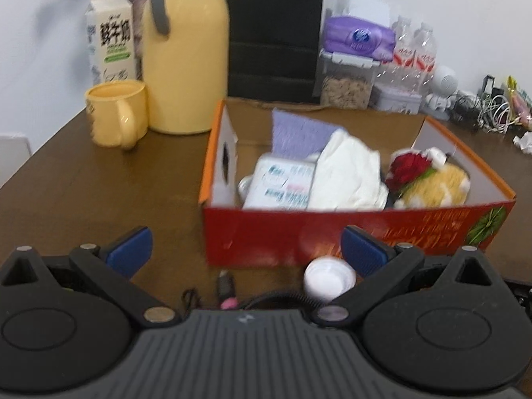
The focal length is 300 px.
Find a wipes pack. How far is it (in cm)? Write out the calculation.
Pixel: (280, 186)
Endpoints: (250, 180), (310, 192)
Size in the image = sqrt((310 - 250)**2 + (192 - 180)**2) = 61 px
Physical size ~ 5.4 cm
Distance = focal length * physical size / size in the image = 300 * 5.4 / 61 = 26.6 cm
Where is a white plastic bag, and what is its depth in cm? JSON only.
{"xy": [348, 176], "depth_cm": 26.4}
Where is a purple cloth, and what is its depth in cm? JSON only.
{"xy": [300, 132], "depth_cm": 33.2}
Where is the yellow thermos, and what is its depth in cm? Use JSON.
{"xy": [190, 49], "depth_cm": 39.8}
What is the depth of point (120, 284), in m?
0.070
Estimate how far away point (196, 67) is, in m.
0.415
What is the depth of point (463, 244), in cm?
24.4
